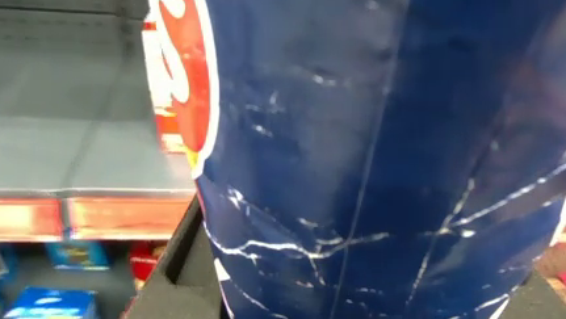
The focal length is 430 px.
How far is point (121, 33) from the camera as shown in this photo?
1.978 feet

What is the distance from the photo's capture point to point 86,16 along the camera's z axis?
588 millimetres

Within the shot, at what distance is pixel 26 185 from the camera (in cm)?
41.0

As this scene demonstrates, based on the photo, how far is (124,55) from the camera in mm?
597

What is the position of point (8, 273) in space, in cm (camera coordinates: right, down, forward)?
(-46.2, 19.3, 73.7)

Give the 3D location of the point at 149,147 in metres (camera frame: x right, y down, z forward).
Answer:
(-0.140, -0.012, 0.458)

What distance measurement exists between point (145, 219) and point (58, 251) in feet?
1.442

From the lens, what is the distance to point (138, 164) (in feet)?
1.435

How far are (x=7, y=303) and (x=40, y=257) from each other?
0.092 meters

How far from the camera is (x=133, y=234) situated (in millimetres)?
412

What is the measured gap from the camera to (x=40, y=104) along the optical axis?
0.509 meters

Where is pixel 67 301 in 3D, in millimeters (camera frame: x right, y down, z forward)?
(-304, 201, 614)

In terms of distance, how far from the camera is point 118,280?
0.763 metres

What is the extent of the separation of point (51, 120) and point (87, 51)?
15.5 cm

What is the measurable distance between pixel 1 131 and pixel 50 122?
4.7 centimetres

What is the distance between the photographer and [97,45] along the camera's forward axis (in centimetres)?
60.5
